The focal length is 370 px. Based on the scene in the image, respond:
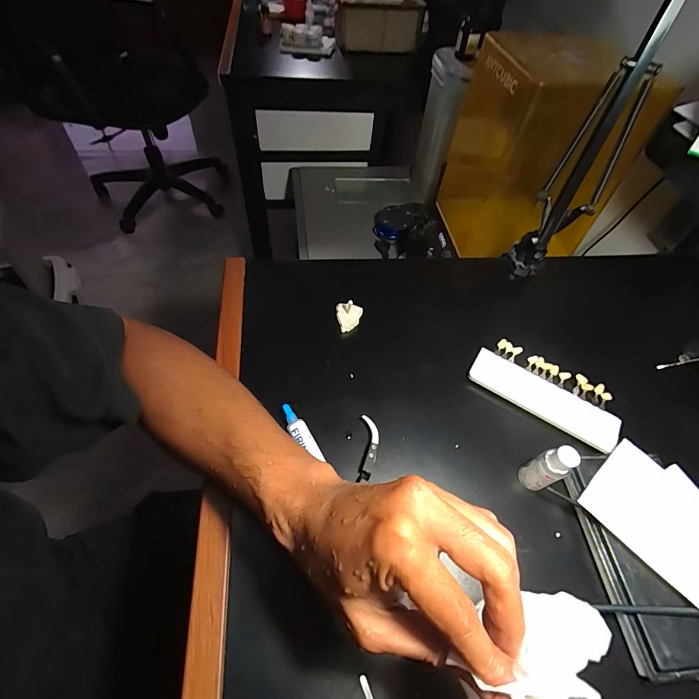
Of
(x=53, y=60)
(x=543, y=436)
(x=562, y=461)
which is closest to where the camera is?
(x=562, y=461)

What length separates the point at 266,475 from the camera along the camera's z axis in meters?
0.24

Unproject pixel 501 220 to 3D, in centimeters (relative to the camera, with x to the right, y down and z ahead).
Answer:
(26.7, -22.8, 64.4)

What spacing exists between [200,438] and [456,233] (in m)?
0.60

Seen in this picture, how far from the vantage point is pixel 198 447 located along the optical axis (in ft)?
0.88

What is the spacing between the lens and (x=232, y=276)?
0.45m

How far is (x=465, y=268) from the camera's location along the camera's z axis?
51.7 cm

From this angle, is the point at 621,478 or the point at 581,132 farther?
the point at 581,132

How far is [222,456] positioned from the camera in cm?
25.7

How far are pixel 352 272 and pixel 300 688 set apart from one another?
0.42 metres

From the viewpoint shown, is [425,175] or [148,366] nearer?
[148,366]

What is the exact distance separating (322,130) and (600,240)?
0.70 meters

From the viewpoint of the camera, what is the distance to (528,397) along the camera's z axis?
1.237 feet

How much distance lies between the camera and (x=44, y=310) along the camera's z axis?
0.26m

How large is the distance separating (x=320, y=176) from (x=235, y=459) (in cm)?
97.8

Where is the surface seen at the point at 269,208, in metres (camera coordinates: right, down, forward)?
(-0.254, -0.447, 1.158)

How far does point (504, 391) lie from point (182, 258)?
156.5 centimetres

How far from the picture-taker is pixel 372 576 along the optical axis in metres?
0.17

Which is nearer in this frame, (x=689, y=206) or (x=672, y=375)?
(x=672, y=375)

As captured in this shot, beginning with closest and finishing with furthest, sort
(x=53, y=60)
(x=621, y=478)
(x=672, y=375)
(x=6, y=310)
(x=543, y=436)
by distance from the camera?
(x=6, y=310) < (x=621, y=478) < (x=543, y=436) < (x=672, y=375) < (x=53, y=60)

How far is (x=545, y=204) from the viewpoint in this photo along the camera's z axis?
1.368 ft

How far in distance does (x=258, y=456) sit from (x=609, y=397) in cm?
36.4

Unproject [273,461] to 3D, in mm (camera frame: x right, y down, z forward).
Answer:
(-51, 75, 245)
